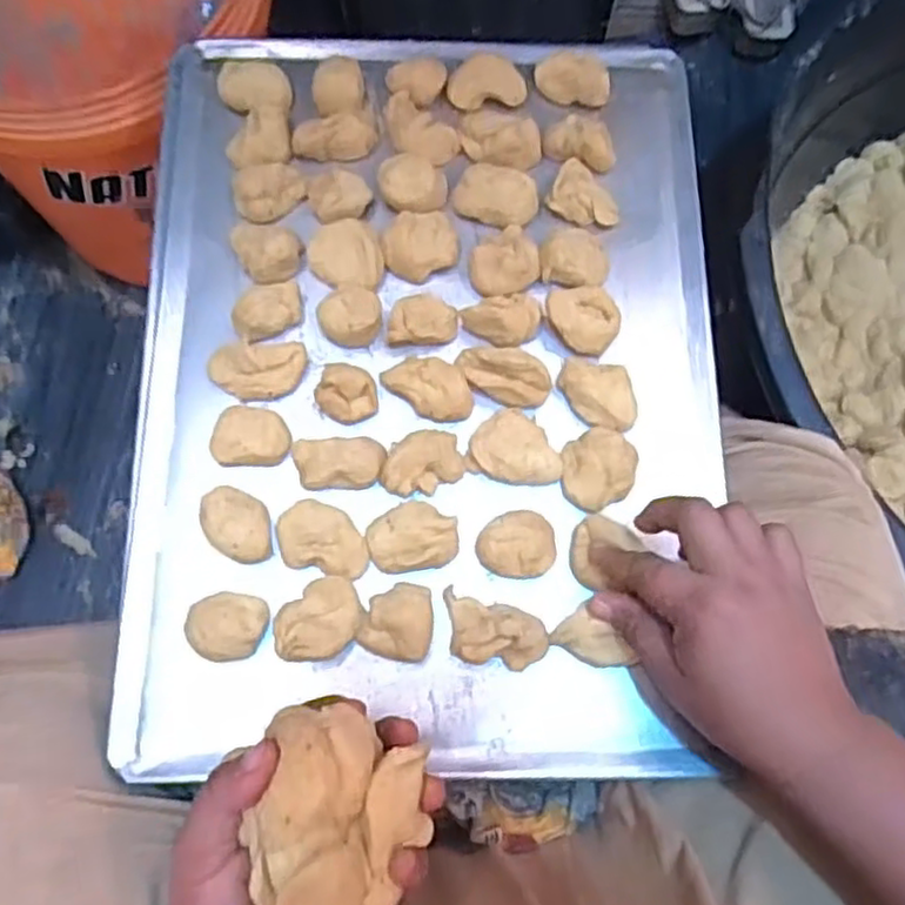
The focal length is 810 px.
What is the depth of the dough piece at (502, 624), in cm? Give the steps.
Edges: (448, 614), (548, 646)
Real size ≈ 5.5 cm
Size in the image = √((548 - 448)² + (646 - 614)²) = 105 px
Depth = focal length · real size / size in the image = 810 · 5.5 / 105 = 42.4 cm
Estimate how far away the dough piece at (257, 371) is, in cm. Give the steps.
Edges: (207, 369), (306, 370)
Real size ≈ 5.6 cm
Size in the image = √((306 - 207)² + (370 - 369)²) = 99 px
Depth = focal length · real size / size in the image = 810 · 5.6 / 99 = 45.8 cm
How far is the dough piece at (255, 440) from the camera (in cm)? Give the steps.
Edges: (210, 439), (291, 438)
Real size ≈ 4.5 cm
Size in the image = √((291 - 210)² + (439 - 438)²) = 81 px
Depth = focal length · real size / size in the image = 810 · 4.5 / 81 = 45.0 cm
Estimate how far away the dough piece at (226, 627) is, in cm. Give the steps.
Edges: (184, 626), (268, 626)
Real size ≈ 4.4 cm
Size in the image = 268 - 184 = 84 px
Depth = focal length · real size / size in the image = 810 · 4.4 / 84 = 42.4 cm
